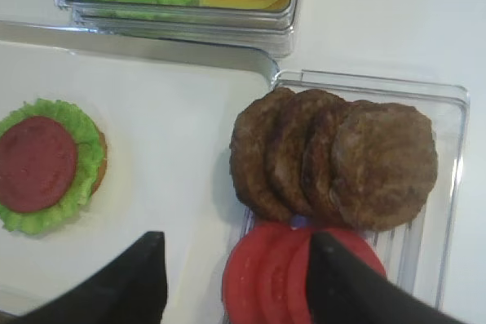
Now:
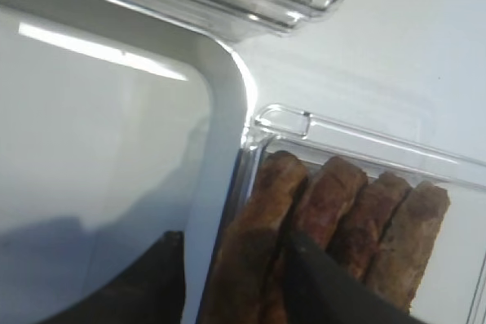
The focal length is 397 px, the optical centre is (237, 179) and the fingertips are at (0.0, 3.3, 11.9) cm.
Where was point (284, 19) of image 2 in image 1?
[278, 27]
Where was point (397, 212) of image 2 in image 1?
[354, 110]
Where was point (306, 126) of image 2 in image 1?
[301, 77]
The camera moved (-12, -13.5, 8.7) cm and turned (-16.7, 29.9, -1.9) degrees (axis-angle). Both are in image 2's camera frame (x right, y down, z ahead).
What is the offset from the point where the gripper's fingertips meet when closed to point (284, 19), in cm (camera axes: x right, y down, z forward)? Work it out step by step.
Same point in image 1: (278, 27)
Lens distortion: small
Without the rotation = (278, 27) rotated by (16.7, -29.9, 1.9) degrees = (54, -156)
Shift in x = 54 - 284 = -230 px
Pixels from centre = 54 - 237 = -183 px
Depth = (focal length × move right - pixels from centre × move ahead) / shift = (397 × (-12) - (-183) × 8.7) / (-230) = (-4764 - (-1592.1)) / (-230) = -3171.9 / (-230) = 13.8 cm
Right of the camera = (x - centre x) × depth / focal length = (284 - 237) × 13.8 / 397 = 1.6 cm
Down from the camera = (y - centre y) × depth / focal length = (19 - 179) × 13.8 / 397 = -5.6 cm
Offset = (right, down, depth) - fingertips = (1.6, -5.6, 13.8) - (0.0, 3.3, 11.9) = (1.6, -8.9, 1.9) cm
Between the fingers? no
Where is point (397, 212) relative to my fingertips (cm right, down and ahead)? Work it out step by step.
Same point in image 1: (354, 110)
Lens distortion: small
Without the rotation = (354, 110) rotated by (16.7, -29.9, 1.9) degrees = (146, -19)
Shift in x = 146 - 397 = -251 px
Pixels from centre = 146 - 237 = -91 px
Depth = (focal length × move right - pixels from centre × move ahead) / shift = (397 × (-12) - (-91) × 8.7) / (-251) = (-4764 - (-791.7)) / (-251) = -3972.3 / (-251) = 15.8 cm
Right of the camera = (x - centre x) × depth / focal length = (397 - 237) × 15.8 / 397 = 6.4 cm
Down from the camera = (y - centre y) × depth / focal length = (212 - 179) × 15.8 / 397 = 1.3 cm
Offset = (right, down, depth) - fingertips = (6.4, 1.3, 15.8) - (0.0, 3.3, 11.9) = (6.4, -2.0, 3.9) cm
Between the fingers? no
